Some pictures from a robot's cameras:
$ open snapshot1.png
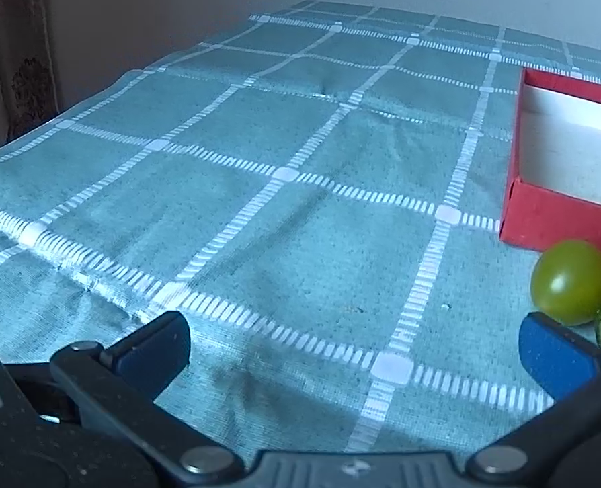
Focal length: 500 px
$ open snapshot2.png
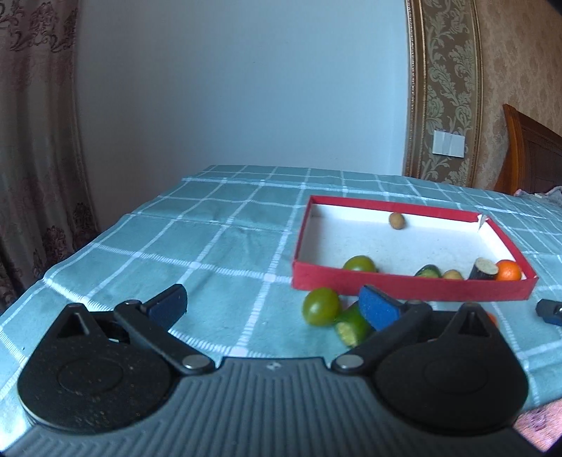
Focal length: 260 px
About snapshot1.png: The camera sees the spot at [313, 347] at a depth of 17.6 centimetres.
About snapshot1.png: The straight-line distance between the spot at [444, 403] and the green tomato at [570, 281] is 6.5 centimetres.
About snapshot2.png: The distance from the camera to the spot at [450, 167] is 84.6 centimetres.
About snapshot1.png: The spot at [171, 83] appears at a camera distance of 38.1 centimetres.
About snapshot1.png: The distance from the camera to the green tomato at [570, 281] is 16.4 centimetres.
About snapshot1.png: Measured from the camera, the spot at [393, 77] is 39.6 centimetres away.
